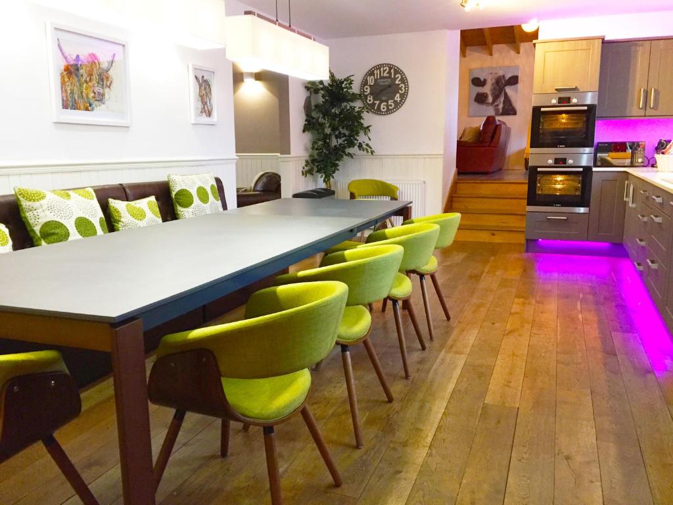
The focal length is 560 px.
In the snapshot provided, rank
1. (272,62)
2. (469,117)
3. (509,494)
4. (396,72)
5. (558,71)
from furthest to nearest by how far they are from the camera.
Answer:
(469,117) > (396,72) > (558,71) > (272,62) > (509,494)

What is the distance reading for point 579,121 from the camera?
5695mm

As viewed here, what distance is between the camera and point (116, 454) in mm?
2162

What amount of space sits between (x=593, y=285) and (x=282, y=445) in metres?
3.48

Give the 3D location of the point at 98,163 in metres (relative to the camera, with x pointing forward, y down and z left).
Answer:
(4.04, -0.64, 1.71)

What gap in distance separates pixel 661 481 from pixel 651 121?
16.1 feet

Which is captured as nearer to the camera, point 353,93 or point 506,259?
point 506,259

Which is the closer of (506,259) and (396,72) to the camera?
(506,259)

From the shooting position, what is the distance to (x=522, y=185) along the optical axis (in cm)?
759

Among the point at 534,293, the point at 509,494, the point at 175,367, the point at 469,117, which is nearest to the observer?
the point at 175,367

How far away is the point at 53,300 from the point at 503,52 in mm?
11602

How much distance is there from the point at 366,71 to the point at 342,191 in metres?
1.58

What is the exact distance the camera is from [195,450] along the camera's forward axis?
2203 millimetres

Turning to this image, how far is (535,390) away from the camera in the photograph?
2.73 metres

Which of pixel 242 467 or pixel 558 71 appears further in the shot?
pixel 558 71

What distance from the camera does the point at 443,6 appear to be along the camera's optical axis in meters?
5.60

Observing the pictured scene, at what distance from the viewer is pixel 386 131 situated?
7.23 metres

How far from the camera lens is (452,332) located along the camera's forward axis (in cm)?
360

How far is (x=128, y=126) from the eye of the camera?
432 cm

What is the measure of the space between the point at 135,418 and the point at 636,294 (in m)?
4.20

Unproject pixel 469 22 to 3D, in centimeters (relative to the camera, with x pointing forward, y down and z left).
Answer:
(632, -258, -149)

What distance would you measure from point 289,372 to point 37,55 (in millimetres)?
3109

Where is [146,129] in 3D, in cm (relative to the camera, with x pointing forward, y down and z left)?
(452, -99, 152)
